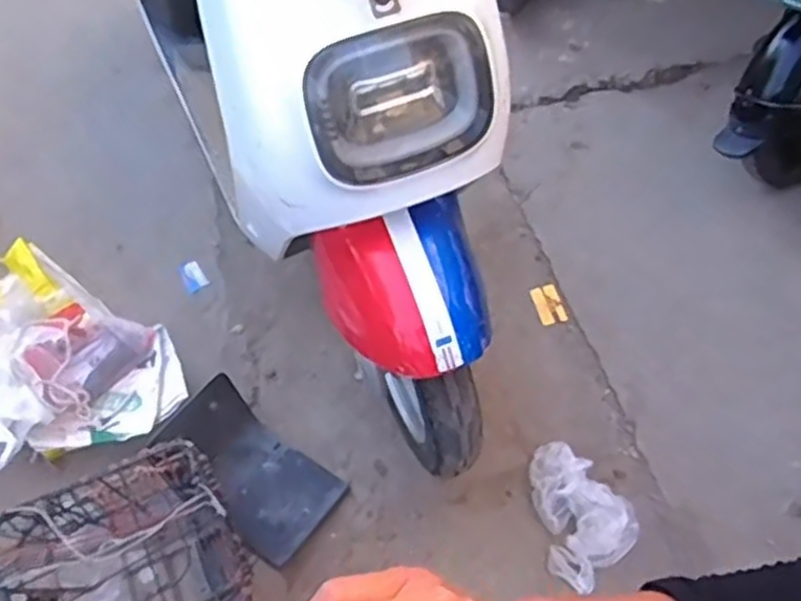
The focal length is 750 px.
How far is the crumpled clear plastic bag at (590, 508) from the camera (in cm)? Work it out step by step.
Endpoints: (533, 454), (626, 554)
Actual size ≈ 22.9 cm
Size in the image = √((626 − 533)² + (554 − 454)²) = 137 px
Distance from the camera = focal length × actual size / size in the image = 750 × 22.9 / 137 = 125.4 cm
